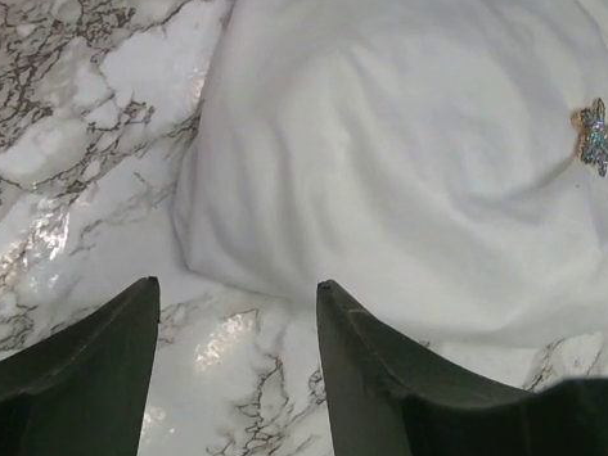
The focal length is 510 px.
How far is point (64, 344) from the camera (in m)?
0.093
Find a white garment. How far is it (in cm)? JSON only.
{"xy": [406, 61], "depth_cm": 22.0}
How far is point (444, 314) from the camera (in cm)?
22.8
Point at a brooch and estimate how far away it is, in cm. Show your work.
Position in the image: (595, 143)
Endpoints: (590, 109), (603, 177)
Size in pixels = √((603 − 590)² + (177 − 109)²) = 69 px
Physical size ≈ 3.9 cm
Depth = focal length × physical size ÷ size in pixels = 510 × 3.9 ÷ 69 = 28.8 cm
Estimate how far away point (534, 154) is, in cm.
25.3
